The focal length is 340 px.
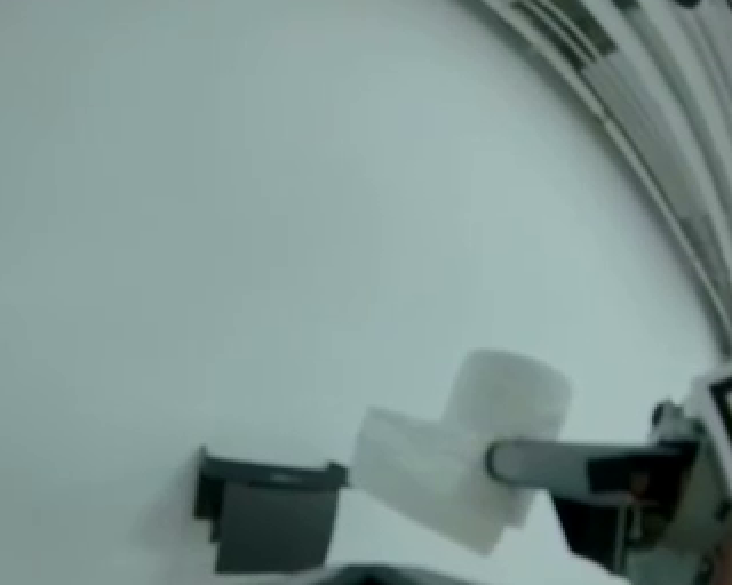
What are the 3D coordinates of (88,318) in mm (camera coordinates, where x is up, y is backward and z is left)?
(-12, -345, 324)

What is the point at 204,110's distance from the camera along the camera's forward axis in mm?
494

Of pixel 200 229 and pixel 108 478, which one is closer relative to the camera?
pixel 108 478

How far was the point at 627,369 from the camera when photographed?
106.3 cm

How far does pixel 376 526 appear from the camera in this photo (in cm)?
44.6

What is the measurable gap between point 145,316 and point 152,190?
0.169 meters

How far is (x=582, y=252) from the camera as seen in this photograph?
39.42 inches

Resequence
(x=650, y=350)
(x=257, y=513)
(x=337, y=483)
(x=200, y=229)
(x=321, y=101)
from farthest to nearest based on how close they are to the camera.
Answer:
(x=650, y=350) > (x=321, y=101) > (x=200, y=229) > (x=337, y=483) > (x=257, y=513)

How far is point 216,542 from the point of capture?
27.7cm

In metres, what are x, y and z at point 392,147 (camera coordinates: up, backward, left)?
(0.276, -0.664, -0.048)

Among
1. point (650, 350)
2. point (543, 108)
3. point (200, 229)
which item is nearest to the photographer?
point (200, 229)

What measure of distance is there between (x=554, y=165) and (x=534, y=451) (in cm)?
110.4

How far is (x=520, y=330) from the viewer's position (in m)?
0.736

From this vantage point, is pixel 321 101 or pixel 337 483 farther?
pixel 321 101

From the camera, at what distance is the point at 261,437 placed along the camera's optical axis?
40.4cm

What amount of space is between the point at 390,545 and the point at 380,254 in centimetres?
47.8

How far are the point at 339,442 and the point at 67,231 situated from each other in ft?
1.491

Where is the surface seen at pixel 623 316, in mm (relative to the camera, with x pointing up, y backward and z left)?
(-38, -1109, -935)

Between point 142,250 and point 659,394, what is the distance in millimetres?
1892

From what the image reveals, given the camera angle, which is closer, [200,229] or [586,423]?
[200,229]

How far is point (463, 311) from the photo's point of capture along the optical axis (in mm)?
650

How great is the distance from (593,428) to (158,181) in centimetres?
116.2

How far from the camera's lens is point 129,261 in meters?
0.388
